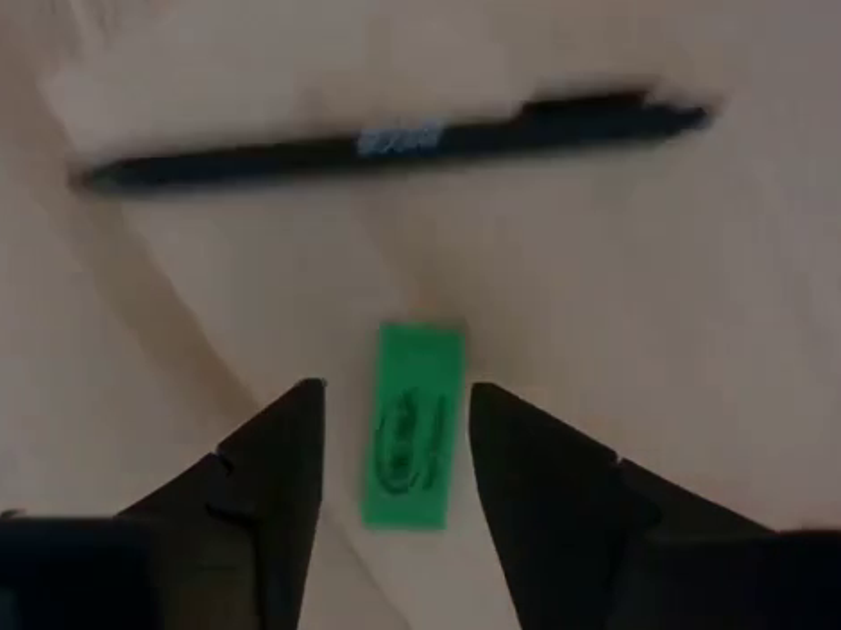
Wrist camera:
Relative to the gripper's current aim, how far over and up or down is the green eraser?
Right 5 mm and down 18 mm
Gripper-frame vertical error to the black pen?
Up 46 mm
fingertips to the green eraser, forward component along the tool axis only?
Around 26 mm
distance left right from fingers to the black pen?
Left 3 mm
